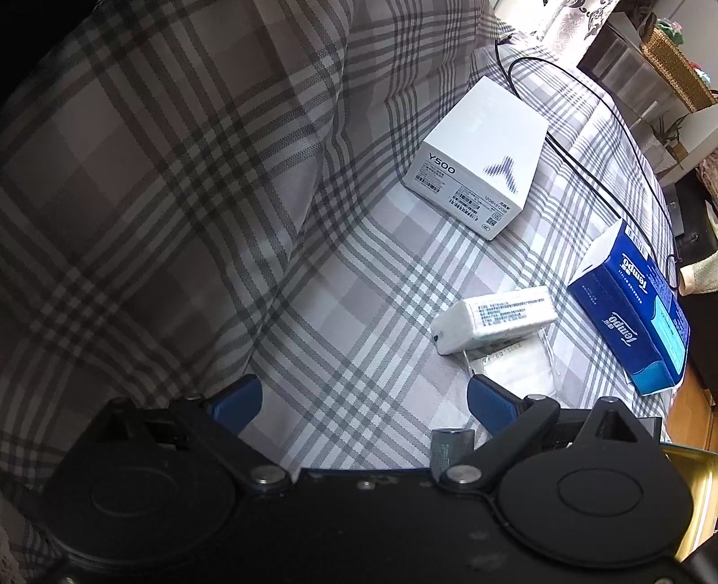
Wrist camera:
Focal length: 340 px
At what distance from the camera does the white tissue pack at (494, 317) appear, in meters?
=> About 0.188 meters.
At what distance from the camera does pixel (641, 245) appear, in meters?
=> About 0.254 meters.
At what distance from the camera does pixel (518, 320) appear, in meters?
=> About 0.191 meters.
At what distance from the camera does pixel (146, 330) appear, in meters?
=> About 0.145 meters.
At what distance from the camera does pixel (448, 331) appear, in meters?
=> About 0.206 meters.
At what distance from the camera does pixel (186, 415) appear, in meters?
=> About 0.081 meters.
